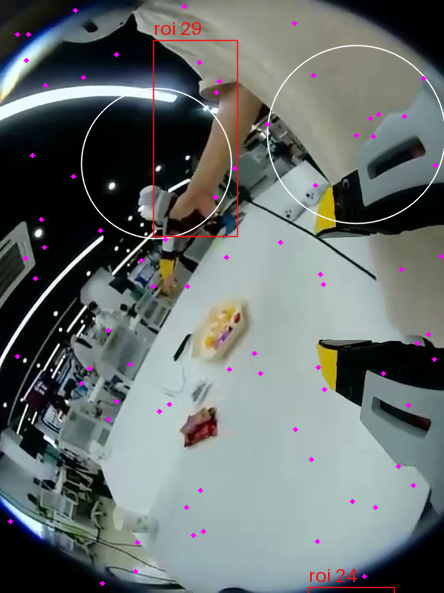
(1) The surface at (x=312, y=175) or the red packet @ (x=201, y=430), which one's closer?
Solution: red packet @ (x=201, y=430)
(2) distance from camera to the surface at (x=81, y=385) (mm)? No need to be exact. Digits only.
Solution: 4151
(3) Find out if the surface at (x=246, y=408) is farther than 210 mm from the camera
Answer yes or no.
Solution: yes
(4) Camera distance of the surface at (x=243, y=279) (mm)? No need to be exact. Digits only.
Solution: 694
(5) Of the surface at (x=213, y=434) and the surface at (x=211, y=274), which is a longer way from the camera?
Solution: surface at (x=211, y=274)
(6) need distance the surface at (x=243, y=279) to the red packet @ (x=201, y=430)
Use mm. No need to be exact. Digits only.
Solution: 505
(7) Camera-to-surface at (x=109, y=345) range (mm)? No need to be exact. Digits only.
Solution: 1467
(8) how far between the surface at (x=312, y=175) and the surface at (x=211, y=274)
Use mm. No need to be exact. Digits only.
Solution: 851
